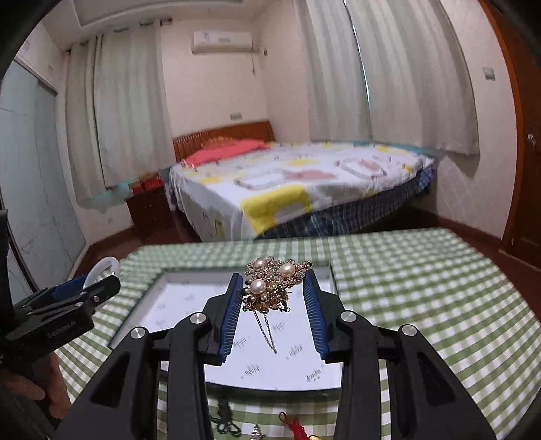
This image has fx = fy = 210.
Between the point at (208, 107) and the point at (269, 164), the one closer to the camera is the point at (269, 164).
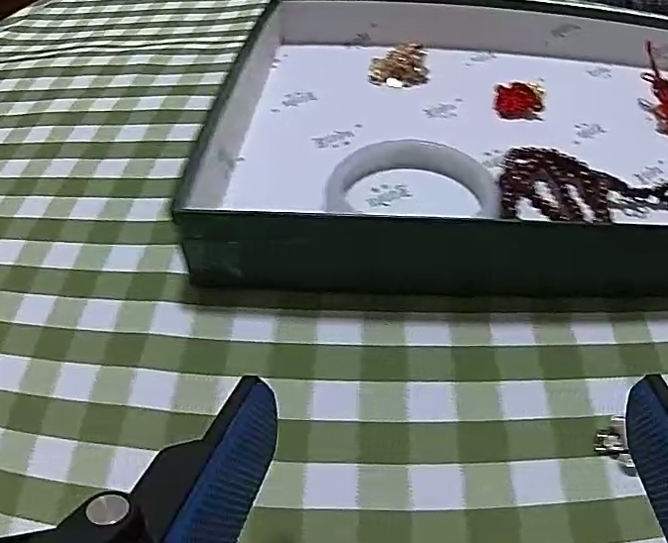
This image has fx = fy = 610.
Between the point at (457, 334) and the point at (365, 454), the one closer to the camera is the point at (365, 454).
